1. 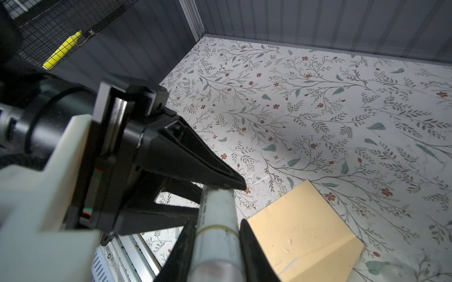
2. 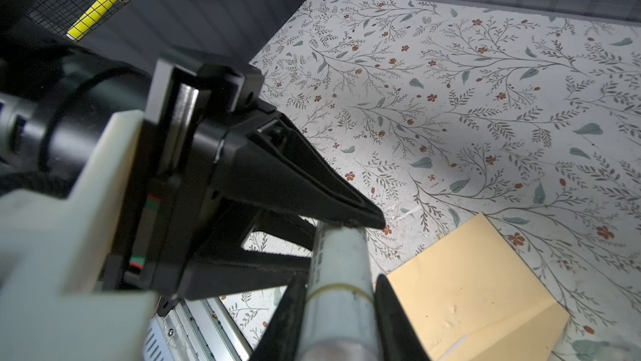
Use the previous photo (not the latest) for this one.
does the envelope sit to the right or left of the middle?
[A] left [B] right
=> B
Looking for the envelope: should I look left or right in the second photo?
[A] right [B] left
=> A
